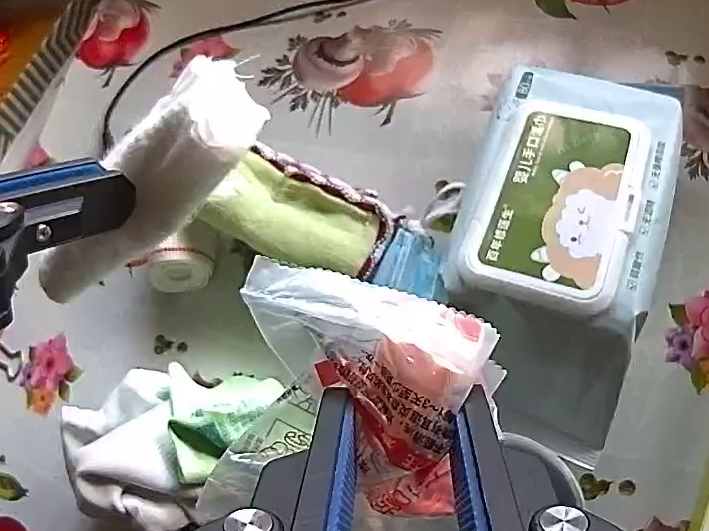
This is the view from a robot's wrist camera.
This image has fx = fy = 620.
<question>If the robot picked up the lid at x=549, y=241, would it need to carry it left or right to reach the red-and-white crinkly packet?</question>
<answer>left</answer>
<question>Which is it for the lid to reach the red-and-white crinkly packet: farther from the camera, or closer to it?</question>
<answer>closer</answer>
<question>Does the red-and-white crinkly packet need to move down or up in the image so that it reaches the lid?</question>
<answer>up</answer>
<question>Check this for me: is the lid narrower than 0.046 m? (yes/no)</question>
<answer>No.</answer>
